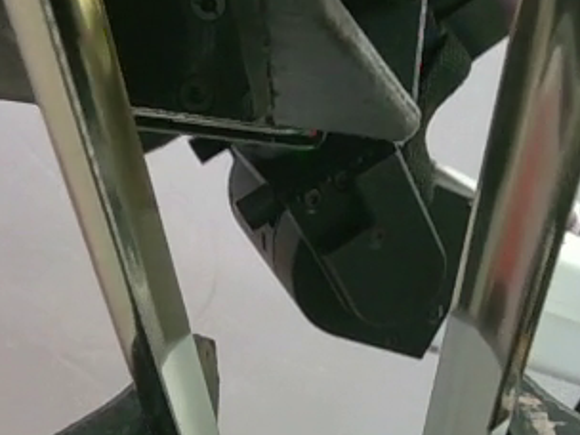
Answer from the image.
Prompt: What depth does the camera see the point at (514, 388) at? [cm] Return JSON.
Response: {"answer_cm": 9.9}

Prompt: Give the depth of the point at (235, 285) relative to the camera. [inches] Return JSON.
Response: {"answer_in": 26.5}

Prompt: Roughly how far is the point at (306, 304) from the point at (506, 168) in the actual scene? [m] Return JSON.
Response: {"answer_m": 0.157}

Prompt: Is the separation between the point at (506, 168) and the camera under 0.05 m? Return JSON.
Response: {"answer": false}

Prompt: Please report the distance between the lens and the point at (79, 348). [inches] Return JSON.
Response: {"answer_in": 26.2}

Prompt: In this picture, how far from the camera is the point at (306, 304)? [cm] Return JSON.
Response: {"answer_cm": 24.2}

